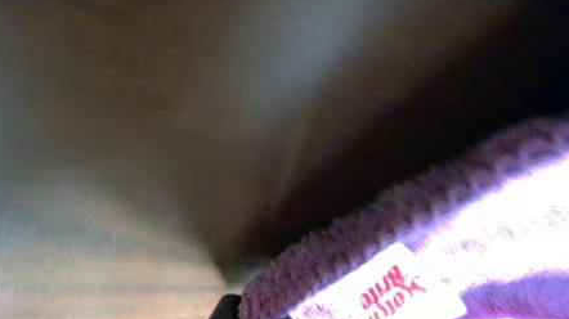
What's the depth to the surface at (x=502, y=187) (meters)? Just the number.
0.088
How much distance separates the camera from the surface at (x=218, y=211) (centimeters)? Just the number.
6.9
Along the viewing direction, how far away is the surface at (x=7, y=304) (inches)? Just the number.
2.8
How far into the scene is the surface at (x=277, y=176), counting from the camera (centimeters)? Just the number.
6.6
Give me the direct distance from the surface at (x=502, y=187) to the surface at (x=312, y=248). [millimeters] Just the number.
40
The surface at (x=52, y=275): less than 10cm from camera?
yes
